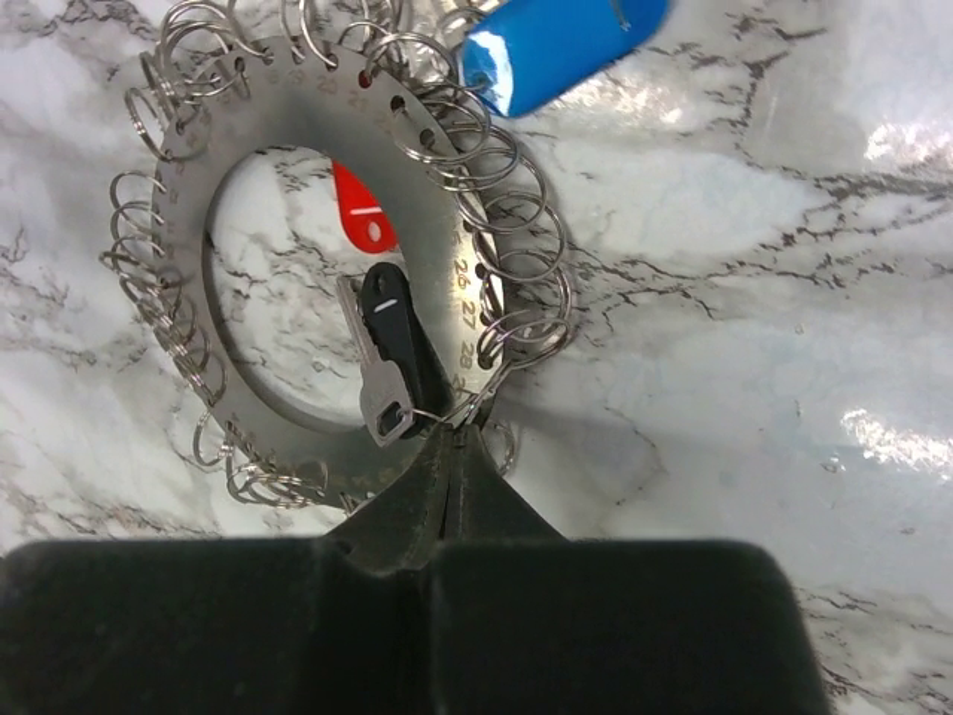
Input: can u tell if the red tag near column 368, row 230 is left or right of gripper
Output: Left
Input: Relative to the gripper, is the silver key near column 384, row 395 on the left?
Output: Yes
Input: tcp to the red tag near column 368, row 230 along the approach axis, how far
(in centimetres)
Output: 5.3 cm
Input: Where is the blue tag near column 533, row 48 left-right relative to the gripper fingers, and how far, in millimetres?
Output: Right by 18 mm
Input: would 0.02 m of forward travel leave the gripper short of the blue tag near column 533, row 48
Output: Yes
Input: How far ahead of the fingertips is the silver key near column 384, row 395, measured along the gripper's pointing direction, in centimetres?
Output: 1.9 cm
